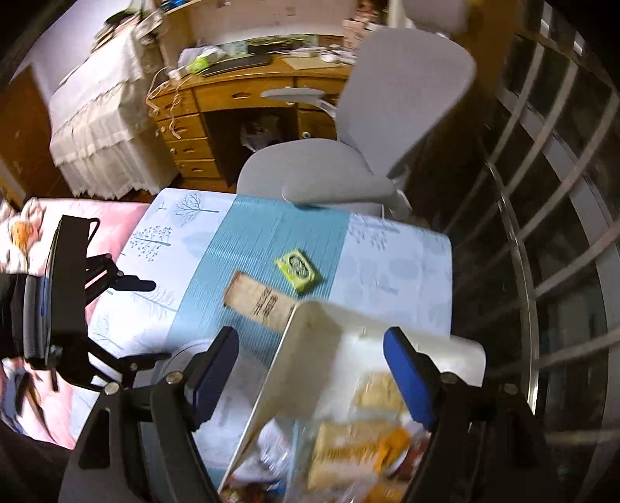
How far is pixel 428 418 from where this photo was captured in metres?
0.06

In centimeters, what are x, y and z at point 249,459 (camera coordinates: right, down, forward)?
(-6.7, 20.9, 18.9)

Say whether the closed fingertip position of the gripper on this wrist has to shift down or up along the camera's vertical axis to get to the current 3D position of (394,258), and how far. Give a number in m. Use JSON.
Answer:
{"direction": "up", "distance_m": 0.051}

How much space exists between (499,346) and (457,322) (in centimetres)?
19.9

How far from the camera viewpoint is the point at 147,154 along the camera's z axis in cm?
107.3

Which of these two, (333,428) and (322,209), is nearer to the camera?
(333,428)

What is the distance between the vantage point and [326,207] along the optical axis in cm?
43.5

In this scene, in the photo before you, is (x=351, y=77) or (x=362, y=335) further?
(x=351, y=77)

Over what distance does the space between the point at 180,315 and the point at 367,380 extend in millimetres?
304

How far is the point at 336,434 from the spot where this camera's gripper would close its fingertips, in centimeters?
16.3

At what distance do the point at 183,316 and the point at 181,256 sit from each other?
11.8cm

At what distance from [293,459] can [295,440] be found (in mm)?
25

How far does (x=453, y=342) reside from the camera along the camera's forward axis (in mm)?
239

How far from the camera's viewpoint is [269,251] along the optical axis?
0.40 meters

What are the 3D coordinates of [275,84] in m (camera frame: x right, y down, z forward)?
(-0.144, -0.725, 0.735)

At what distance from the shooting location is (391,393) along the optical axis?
260 millimetres

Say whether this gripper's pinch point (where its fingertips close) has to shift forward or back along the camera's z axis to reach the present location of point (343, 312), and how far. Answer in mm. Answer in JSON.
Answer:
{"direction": "forward", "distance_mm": 140}

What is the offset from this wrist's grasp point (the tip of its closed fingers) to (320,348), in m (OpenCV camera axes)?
(0.012, 0.076, 0.187)

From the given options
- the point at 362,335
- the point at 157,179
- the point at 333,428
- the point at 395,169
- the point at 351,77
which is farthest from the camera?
the point at 157,179

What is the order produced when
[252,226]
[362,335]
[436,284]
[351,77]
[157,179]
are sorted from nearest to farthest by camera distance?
[362,335]
[436,284]
[252,226]
[351,77]
[157,179]

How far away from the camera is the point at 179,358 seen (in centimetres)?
31.2

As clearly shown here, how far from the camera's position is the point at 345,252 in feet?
1.28

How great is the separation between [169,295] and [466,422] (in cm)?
43.0

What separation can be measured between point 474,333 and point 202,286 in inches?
22.49

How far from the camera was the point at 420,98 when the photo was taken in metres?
0.39

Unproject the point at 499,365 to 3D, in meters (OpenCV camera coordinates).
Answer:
(0.349, 0.182, 0.311)

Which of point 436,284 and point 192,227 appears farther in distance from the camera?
point 192,227
